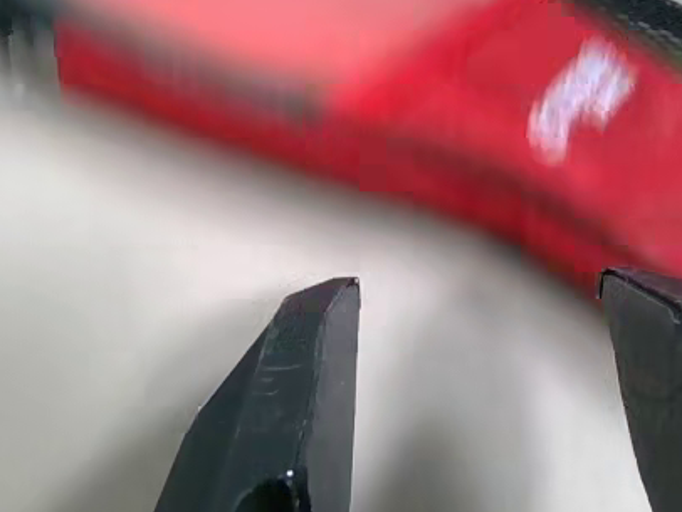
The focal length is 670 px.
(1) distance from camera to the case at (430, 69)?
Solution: It's about 0.148 m away.
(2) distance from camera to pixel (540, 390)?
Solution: It's about 0.115 m away.
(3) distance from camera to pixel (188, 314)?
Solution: It's about 0.113 m away.
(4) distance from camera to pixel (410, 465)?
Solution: It's about 0.102 m away.
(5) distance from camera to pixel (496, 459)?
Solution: It's about 0.106 m away.
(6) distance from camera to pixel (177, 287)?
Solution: It's about 0.116 m away.
